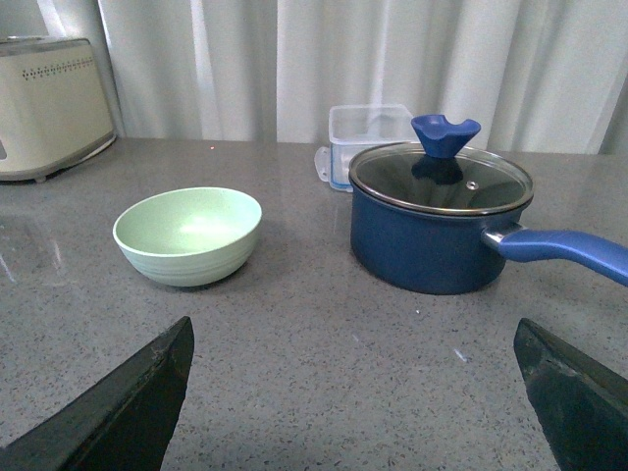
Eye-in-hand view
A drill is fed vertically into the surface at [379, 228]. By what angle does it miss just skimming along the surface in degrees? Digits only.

5

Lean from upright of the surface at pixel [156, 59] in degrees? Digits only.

3

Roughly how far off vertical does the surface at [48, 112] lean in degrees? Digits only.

1

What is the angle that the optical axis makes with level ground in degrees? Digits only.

30

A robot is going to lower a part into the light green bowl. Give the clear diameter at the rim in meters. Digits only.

0.126

